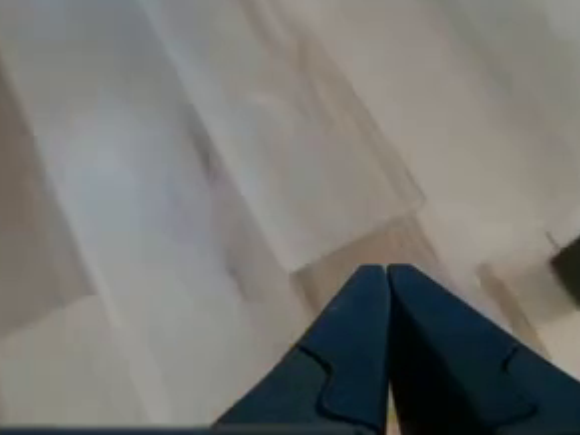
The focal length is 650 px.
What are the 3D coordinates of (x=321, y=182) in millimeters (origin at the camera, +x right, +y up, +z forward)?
(9, 10, 179)

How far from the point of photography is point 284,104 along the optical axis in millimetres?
189

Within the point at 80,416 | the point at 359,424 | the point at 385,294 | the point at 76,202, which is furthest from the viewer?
the point at 76,202

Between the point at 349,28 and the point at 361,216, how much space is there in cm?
6.3

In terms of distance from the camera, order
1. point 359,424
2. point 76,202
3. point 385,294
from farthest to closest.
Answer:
point 76,202 → point 385,294 → point 359,424

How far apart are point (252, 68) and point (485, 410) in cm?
15.0

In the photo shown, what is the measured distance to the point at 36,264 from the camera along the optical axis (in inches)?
6.75

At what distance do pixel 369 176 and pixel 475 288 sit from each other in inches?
1.63

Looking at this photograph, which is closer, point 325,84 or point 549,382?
point 549,382

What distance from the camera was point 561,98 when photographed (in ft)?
0.620

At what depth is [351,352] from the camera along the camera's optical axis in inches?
2.89

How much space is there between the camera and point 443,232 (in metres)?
0.174

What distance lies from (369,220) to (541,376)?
11.0 centimetres

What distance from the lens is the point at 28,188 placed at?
17.9 centimetres

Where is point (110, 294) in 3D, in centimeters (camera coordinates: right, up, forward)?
(-4.5, -1.9, 16.8)

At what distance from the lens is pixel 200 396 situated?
6.26 inches

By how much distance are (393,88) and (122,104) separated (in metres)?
0.079

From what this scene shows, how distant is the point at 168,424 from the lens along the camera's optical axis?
157 mm

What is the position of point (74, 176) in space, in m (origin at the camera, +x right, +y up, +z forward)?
(-0.058, 0.011, 0.181)

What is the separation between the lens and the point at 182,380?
0.160 m

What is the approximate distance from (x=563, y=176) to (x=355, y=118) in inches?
2.42

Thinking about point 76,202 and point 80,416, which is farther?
point 76,202

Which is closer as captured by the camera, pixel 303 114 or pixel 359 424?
pixel 359 424
